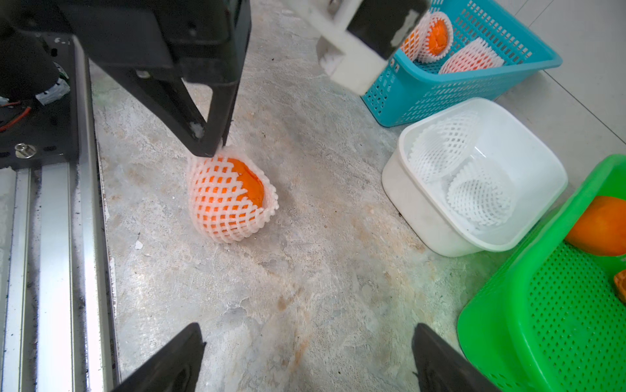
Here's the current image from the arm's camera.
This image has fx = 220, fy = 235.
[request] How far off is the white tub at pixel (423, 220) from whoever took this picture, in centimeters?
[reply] 26.1 centimeters from the camera.
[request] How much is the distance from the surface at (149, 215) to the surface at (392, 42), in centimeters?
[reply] roughly 25.3 centimeters
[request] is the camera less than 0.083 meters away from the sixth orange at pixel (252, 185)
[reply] nope
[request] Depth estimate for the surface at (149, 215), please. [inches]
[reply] Depth: 9.1 inches.
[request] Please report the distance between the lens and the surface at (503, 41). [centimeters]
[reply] 42.0 centimeters.
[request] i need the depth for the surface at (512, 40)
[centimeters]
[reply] Maybe 41.1 centimeters.
